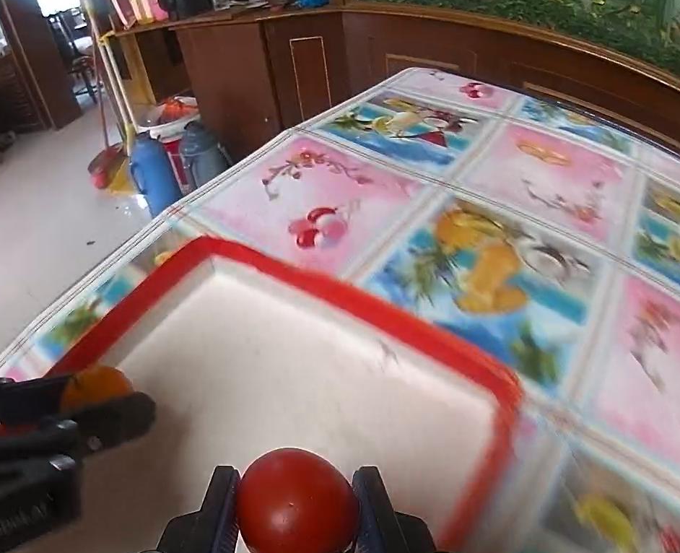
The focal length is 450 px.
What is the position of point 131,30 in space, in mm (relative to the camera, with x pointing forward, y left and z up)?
(1457, 784, 1042)

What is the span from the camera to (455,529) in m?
0.13

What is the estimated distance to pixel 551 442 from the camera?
0.18 m

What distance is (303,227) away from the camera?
0.31 metres

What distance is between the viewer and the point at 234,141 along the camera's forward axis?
159.7cm

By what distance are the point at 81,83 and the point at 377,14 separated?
3.32m

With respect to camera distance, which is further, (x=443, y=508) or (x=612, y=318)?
(x=612, y=318)

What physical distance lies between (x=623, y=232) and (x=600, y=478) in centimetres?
20.8

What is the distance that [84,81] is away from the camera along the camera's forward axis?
314.5 centimetres

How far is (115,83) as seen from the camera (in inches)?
67.38

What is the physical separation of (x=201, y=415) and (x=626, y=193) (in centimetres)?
37.7

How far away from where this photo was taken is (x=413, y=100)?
45.3cm

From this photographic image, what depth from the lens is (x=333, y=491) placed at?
0.09 meters

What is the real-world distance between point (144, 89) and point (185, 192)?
1.948 ft

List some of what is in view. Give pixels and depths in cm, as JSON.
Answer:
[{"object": "red tomato", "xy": [299, 508], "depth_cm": 8.9}, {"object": "orange", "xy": [97, 385], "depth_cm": 16.0}]

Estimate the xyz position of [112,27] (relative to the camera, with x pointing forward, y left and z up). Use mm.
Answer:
(1529, 919, 1143)

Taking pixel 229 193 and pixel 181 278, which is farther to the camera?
pixel 229 193

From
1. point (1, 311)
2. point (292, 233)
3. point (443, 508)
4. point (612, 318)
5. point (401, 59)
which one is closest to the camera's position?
point (443, 508)
